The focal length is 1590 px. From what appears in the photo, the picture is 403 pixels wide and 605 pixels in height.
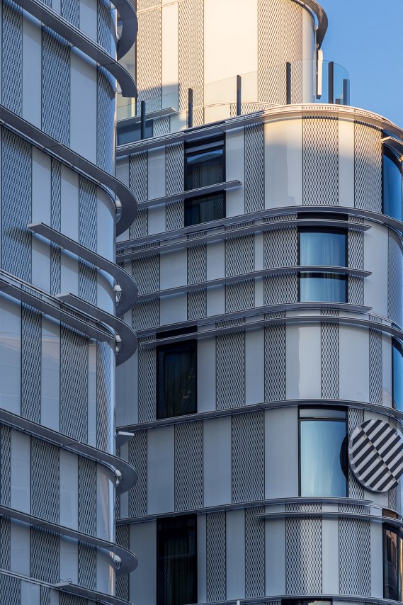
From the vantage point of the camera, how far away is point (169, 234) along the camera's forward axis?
54.1 m

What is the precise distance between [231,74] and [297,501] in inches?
759

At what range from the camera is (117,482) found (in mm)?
40587

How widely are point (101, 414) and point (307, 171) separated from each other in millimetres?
16100

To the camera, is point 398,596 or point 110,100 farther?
point 398,596

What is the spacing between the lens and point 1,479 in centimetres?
3487

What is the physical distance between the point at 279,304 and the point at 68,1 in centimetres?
1452

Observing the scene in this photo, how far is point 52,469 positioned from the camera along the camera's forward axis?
36864mm

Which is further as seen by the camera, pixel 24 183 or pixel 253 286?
pixel 253 286

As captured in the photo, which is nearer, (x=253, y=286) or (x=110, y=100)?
(x=110, y=100)

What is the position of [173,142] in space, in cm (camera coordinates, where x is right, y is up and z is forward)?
(-96, 558, 5527)

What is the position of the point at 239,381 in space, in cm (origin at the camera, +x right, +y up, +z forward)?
(121, -255, 5148)

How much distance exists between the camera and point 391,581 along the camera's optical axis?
1959 inches

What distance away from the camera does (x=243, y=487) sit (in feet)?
165

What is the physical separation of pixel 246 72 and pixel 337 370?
1564cm

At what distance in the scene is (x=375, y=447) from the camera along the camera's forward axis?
164 ft

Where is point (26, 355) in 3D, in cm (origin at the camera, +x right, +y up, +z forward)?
(-399, -120, 3636)

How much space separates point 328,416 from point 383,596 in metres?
5.77

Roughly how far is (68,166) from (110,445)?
698 cm

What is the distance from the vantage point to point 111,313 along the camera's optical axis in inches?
1578

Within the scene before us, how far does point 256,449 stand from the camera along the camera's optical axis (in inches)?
1980
